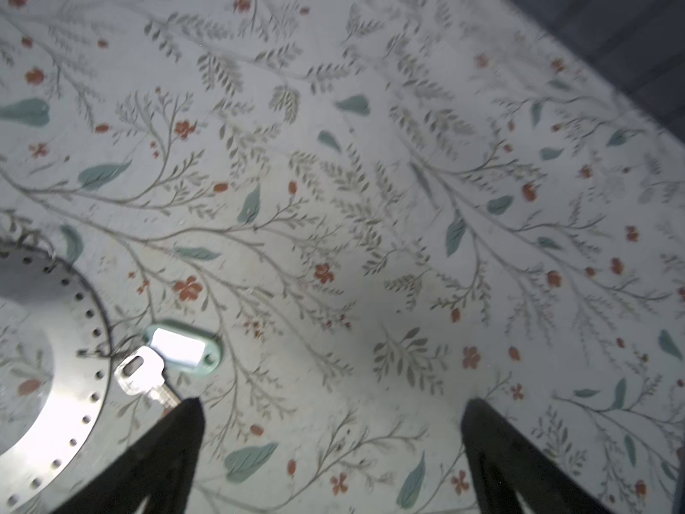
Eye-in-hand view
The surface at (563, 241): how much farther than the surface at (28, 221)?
3.8 in
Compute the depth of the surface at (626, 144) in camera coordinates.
12.1 in
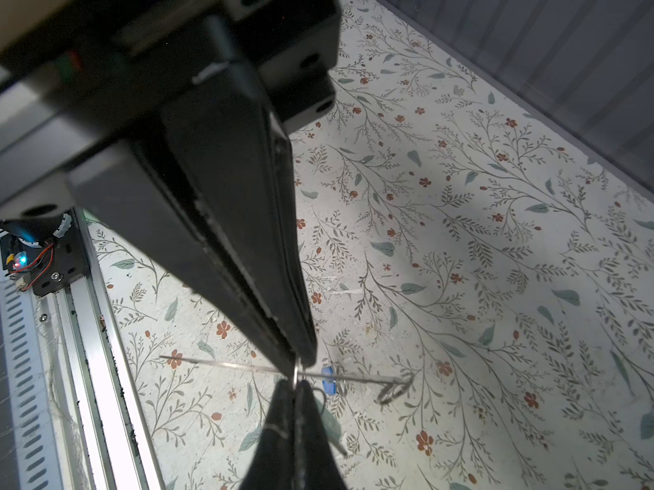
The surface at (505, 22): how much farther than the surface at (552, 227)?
3.5 in
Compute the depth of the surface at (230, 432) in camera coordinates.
11.5 in
